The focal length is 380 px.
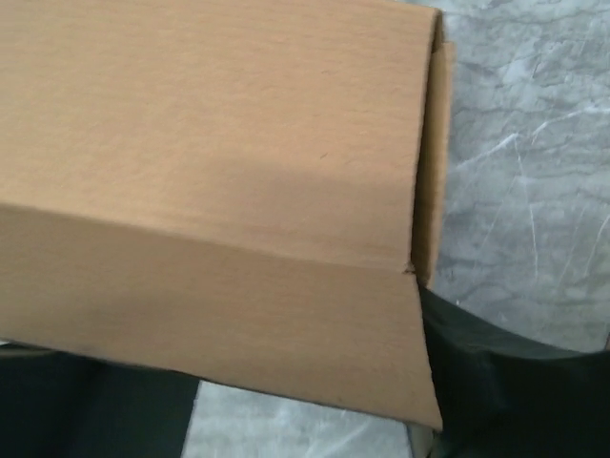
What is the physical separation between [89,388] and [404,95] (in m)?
0.149

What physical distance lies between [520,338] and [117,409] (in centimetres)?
8.4

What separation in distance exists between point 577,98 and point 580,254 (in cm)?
7.3

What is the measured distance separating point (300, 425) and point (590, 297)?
155 mm

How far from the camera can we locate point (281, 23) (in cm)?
16.8

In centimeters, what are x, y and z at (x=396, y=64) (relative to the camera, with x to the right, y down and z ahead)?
(3.7, -7.1, 16.4)

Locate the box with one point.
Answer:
[218,162]

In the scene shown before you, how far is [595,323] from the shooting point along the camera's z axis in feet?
0.588

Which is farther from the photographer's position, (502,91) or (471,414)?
(502,91)

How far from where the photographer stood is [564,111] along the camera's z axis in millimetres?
173

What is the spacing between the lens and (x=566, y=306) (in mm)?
179

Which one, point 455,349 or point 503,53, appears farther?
point 503,53

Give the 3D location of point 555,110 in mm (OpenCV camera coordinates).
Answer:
(113, -54, 173)

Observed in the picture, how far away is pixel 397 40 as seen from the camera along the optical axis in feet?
0.544

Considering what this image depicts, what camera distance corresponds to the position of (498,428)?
2.38 inches

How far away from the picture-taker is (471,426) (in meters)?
0.066

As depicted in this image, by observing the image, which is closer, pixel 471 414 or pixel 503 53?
pixel 471 414

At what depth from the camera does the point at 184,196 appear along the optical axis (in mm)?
135
